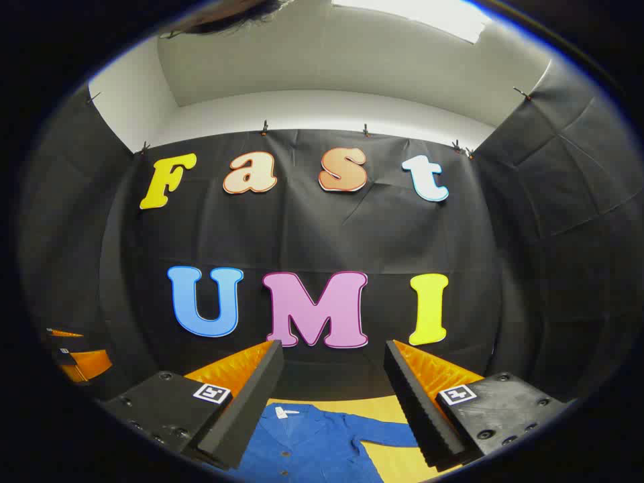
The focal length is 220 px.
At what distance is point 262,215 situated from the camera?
73.3cm

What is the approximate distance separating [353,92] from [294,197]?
133.4 centimetres

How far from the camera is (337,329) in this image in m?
0.642

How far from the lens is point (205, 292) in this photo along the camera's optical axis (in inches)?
26.48

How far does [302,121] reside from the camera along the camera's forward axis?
1069 millimetres

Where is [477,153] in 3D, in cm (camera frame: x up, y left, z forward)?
(55.0, -83.2, 83.0)

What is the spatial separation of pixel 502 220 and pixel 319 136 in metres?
0.929

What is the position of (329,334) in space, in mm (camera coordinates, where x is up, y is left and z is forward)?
(-346, -20, 641)

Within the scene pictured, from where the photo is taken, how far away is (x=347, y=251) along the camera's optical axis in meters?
0.704

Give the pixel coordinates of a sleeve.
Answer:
[384,433]

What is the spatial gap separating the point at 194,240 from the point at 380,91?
184.5 cm

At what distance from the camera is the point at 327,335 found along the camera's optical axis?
0.640m

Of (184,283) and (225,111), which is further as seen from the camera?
(225,111)

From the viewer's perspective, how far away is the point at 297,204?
732 mm

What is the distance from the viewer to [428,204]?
0.758m

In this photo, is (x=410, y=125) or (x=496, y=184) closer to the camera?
(x=496, y=184)

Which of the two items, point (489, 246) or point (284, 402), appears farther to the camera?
point (489, 246)

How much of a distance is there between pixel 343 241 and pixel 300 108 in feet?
3.440
